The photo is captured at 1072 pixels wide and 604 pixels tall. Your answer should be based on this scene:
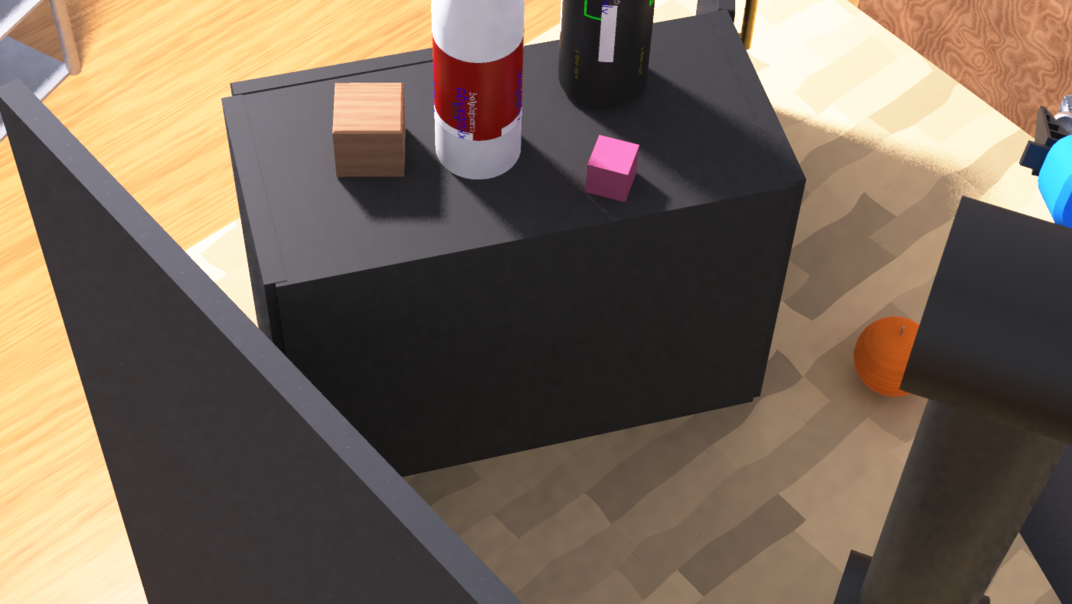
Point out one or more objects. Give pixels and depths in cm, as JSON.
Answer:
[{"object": "block", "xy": [612, 168], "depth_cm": 126.7}]

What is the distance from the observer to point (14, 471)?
2.21 metres

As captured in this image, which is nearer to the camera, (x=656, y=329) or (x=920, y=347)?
(x=920, y=347)

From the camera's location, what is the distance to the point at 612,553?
1427 millimetres

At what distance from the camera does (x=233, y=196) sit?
2469 millimetres

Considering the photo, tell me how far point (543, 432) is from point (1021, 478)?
2.144 feet

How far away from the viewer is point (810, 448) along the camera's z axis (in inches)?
58.60

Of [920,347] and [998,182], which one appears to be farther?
[998,182]

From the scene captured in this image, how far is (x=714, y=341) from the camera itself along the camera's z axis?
1429mm

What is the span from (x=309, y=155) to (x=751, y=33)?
48.9cm

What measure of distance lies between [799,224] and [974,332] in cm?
89.1

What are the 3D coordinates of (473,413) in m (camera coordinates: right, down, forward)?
(-0.047, 0.085, 1.419)

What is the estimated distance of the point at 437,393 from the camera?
138.5 cm

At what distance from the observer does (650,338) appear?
1.40m

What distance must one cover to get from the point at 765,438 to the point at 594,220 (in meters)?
0.31

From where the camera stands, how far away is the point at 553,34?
176.0 cm

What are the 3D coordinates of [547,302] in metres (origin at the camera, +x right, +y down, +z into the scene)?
(0.008, 0.000, 1.331)

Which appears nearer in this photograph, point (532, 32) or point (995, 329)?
point (995, 329)
